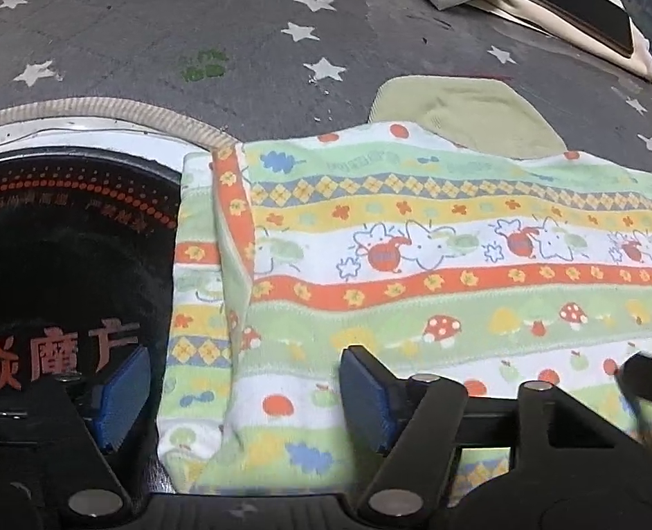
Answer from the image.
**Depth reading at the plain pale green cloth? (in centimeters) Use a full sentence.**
The camera sees the plain pale green cloth at a depth of 28.6cm.

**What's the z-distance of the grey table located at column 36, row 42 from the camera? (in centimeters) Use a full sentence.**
The grey table located at column 36, row 42 sits 28.2cm from the camera.

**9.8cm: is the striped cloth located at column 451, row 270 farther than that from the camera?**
yep

